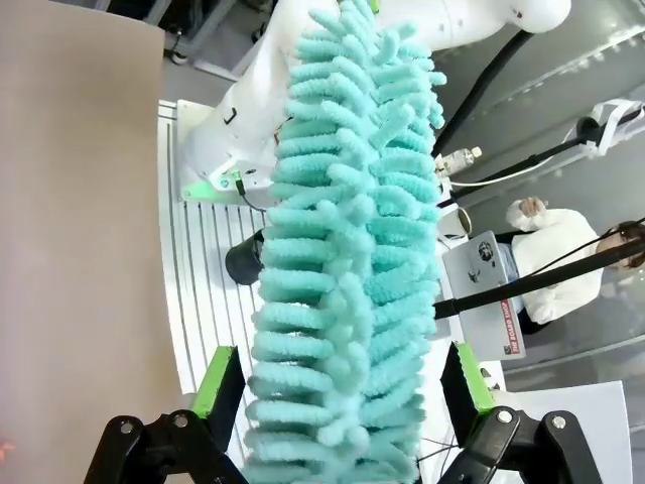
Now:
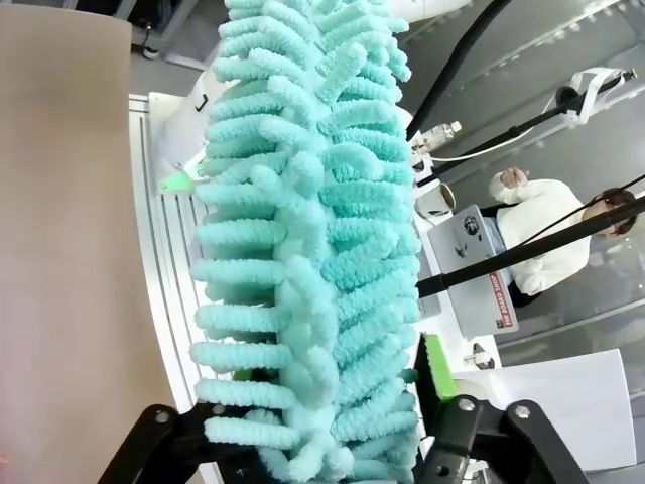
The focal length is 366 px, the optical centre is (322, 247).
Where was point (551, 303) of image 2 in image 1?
[559, 332]
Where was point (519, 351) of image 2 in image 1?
[525, 378]
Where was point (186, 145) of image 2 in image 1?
[212, 155]
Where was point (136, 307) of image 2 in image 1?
[154, 308]
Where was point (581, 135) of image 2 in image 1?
[598, 166]
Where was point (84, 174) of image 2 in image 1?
[111, 176]
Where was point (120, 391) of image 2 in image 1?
[132, 389]
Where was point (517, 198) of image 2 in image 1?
[533, 226]
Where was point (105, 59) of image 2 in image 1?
[138, 64]
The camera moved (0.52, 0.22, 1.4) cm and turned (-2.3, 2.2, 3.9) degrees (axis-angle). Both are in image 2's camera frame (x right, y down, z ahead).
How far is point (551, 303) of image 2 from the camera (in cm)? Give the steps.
Same point in image 1: (559, 332)
Lens distortion: too large to triangulate
Depth ~ 203.8 cm
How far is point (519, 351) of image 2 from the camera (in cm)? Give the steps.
Same point in image 1: (525, 378)
Lens distortion: too large to triangulate
Depth ~ 222.8 cm
